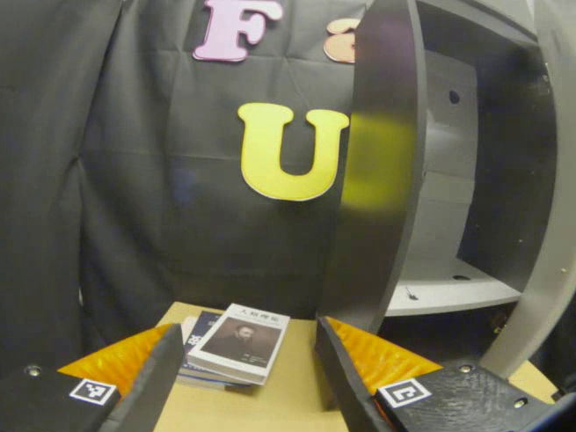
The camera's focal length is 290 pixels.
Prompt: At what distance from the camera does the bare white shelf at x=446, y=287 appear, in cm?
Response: about 55.4 centimeters

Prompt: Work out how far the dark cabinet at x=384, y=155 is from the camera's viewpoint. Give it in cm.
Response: about 49.6 centimeters

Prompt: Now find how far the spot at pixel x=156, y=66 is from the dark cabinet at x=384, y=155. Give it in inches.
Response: about 36.0 inches

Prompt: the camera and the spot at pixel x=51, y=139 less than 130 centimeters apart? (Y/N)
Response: Y

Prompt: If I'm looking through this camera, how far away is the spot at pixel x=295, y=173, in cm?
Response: about 97.0 centimeters

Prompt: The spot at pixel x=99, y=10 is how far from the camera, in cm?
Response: about 63.5 centimeters

